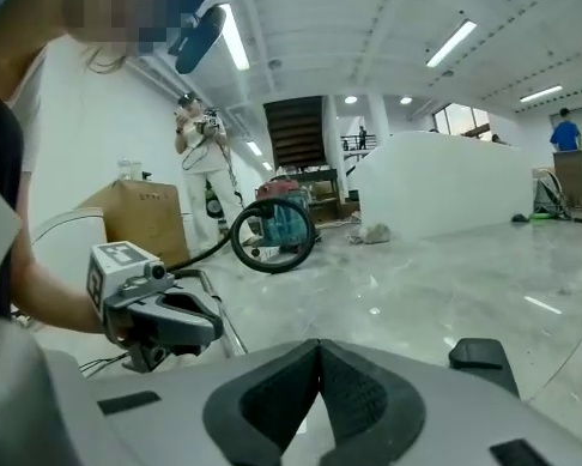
Measured point to point, the surface at (270, 98) and the surface at (231, 206) are three hundred seven centimetres apart.
For the surface at (446, 225) versus the surface at (270, 98), closer to the camera is the surface at (446, 225).
The z-distance from the camera to the surface at (470, 122) is four hundred eighty centimetres.
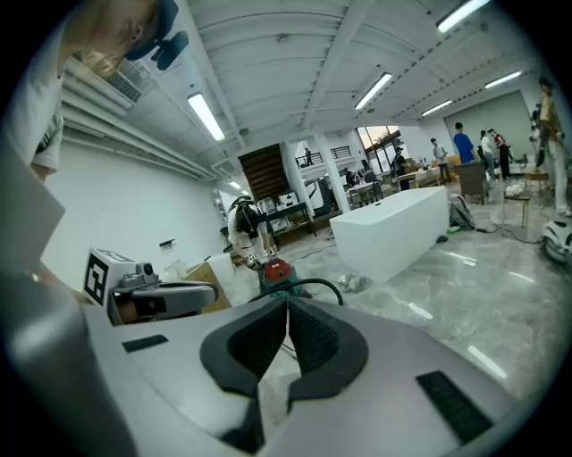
Measured point to point, the surface at (220, 249) and the surface at (292, 168) are three hundred eight centimetres apart.
For the surface at (312, 171) versus the surface at (220, 249), closer to the camera is the surface at (220, 249).
The z-distance from the camera to the surface at (311, 211) is three hundred seventy-six centimetres.
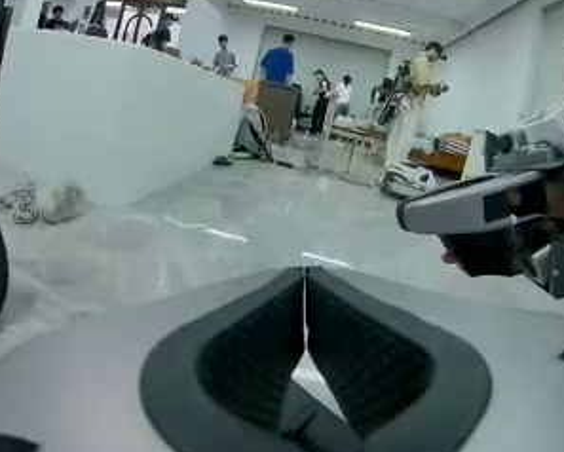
Measured point to point, the surface at (357, 16) and the surface at (76, 263) are five hundred sixty-one centimetres apart.
For the surface at (373, 211) versus the surface at (363, 228), closer to the camera is the surface at (363, 228).
The z-distance from the camera to the surface at (439, 283) is ninety-six centimetres.
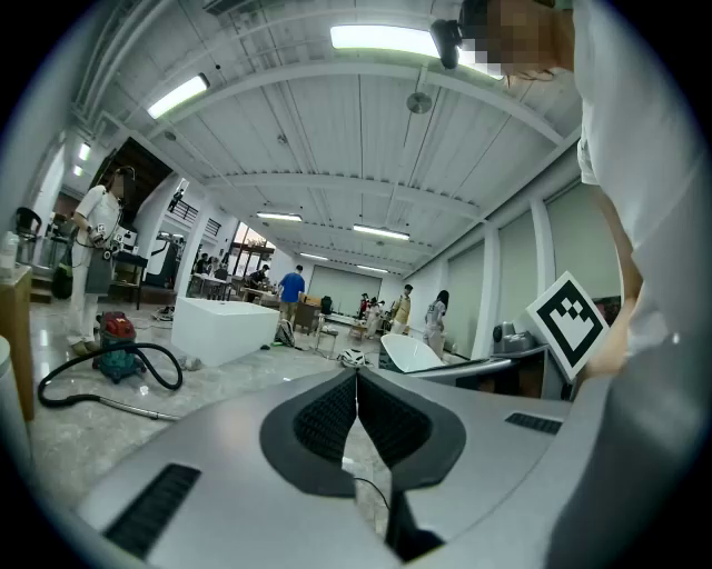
Measured point to point, the surface at (429, 275) and the surface at (225, 353) are four hundred seventy-seven centimetres apart.
For the surface at (263, 168) versus the surface at (429, 275), closer to the camera is the surface at (263, 168).
The z-distance from the camera to the surface at (225, 353) is one hundred fifty centimetres.
